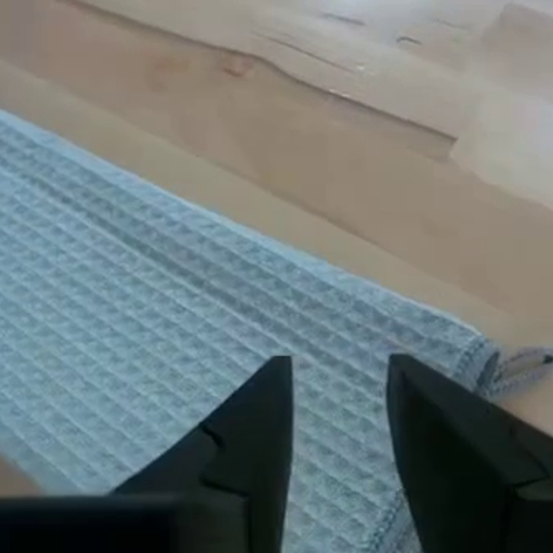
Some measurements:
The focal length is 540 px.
forward reach from the fingertips to the fabric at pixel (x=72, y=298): 10 cm
the fabric lateral displacement from the fingertips: 10 cm left
